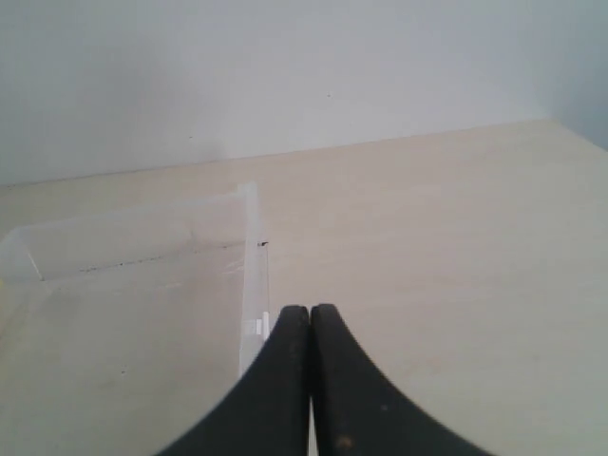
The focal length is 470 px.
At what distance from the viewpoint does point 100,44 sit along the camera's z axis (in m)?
0.592

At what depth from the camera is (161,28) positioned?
0.589m

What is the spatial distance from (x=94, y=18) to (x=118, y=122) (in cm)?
13.6

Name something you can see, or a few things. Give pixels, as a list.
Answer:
- clear box [249, 275]

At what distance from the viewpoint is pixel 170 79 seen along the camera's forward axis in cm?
62.8

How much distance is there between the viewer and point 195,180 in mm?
659

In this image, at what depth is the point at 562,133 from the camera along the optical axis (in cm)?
68.2

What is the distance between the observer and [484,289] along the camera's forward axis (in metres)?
0.409

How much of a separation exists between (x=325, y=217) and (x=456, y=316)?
201mm

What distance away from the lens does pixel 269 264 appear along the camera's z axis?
468 millimetres

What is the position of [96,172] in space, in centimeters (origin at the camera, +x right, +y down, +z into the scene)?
(-30.5, -5.6, 69.6)

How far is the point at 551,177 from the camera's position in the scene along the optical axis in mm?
572

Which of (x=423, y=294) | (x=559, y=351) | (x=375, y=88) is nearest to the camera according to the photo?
(x=559, y=351)

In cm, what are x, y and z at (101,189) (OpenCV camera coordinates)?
(-28.3, -2.9, 66.2)

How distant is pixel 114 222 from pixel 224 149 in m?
0.270

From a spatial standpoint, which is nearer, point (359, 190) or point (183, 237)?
point (183, 237)

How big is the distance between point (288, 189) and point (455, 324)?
0.297m

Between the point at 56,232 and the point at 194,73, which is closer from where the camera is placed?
the point at 56,232
